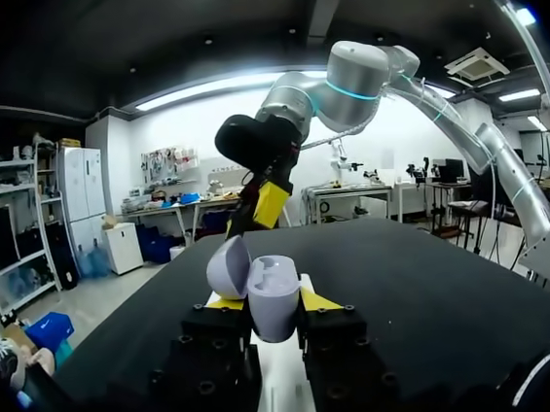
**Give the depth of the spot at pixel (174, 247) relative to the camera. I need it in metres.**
Roughly 2.514 metres.

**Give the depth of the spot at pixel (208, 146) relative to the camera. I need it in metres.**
Roughly 3.086 metres.

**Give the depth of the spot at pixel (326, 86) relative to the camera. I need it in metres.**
Roughly 0.309 metres.

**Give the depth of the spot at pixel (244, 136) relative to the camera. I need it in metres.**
Roughly 0.254 metres.

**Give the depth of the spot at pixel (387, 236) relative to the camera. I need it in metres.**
Roughly 0.487 metres.

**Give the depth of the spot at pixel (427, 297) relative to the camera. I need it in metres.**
Roughly 0.208 metres.

